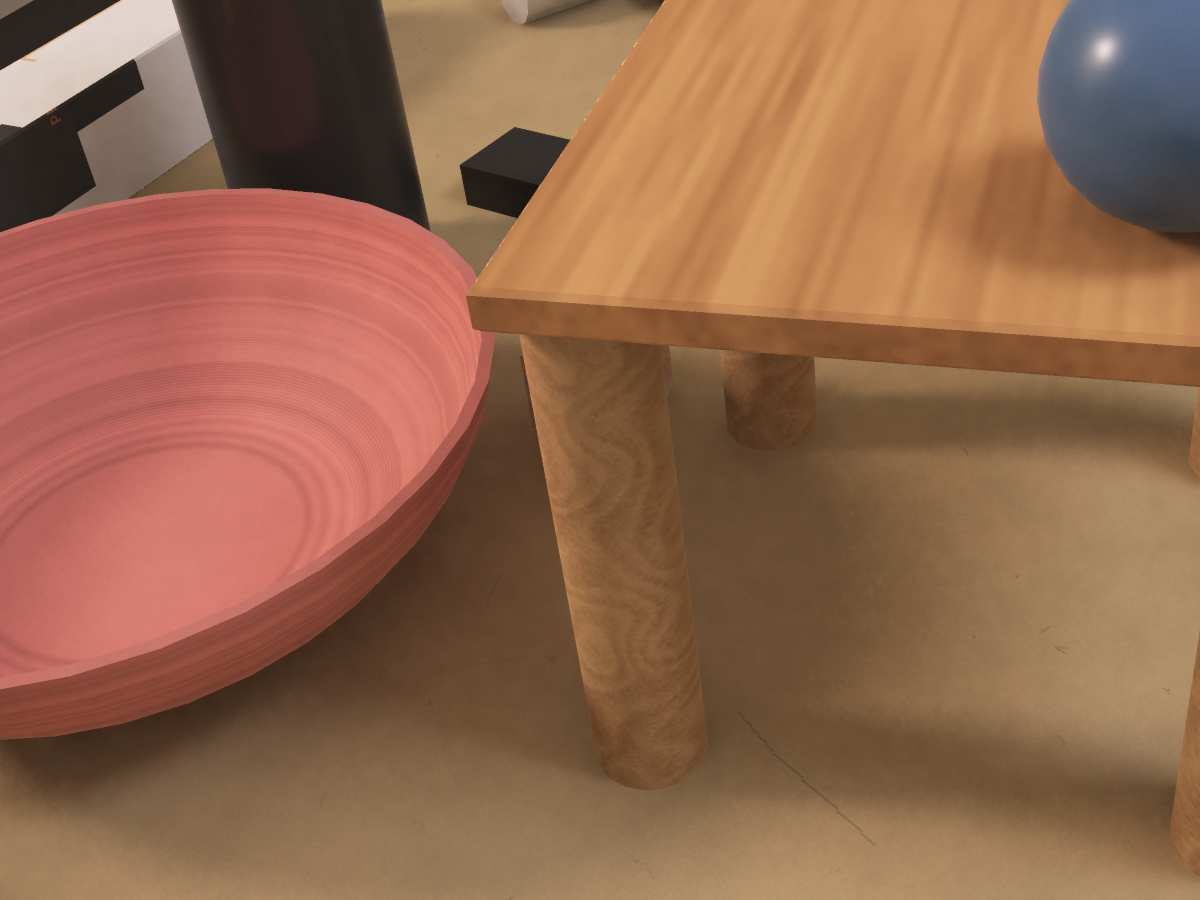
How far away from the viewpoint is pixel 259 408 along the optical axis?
0.407 metres

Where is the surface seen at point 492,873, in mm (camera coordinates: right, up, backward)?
(-20, -78, -291)

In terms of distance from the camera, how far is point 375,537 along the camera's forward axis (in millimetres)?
298

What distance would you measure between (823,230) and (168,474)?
21.4 centimetres

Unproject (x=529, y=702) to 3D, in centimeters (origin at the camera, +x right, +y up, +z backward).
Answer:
(-1.4, -5.1, -32.3)

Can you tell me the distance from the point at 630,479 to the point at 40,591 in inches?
6.84

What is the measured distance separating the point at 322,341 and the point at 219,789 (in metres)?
0.132

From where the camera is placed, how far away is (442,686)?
330mm

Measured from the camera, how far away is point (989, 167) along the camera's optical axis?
246mm

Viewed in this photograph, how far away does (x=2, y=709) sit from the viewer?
0.915 ft

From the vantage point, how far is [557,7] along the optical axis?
0.597m

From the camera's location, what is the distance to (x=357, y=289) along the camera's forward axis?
40.3cm

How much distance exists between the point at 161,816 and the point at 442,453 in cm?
9.0

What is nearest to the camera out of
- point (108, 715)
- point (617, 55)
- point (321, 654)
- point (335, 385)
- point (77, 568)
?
point (108, 715)

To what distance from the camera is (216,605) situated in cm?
35.3

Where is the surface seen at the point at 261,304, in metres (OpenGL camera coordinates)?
(-0.089, 0.038, -0.415)

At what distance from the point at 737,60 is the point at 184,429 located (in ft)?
0.621

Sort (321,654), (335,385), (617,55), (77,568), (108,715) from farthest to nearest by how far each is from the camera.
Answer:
(617,55) > (335,385) > (77,568) > (321,654) > (108,715)

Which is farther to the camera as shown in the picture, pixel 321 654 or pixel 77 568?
pixel 77 568

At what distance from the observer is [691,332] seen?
0.749 ft

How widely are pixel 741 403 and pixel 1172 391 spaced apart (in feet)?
0.338

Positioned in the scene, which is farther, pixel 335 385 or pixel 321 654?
pixel 335 385

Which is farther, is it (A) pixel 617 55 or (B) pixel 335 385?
(A) pixel 617 55
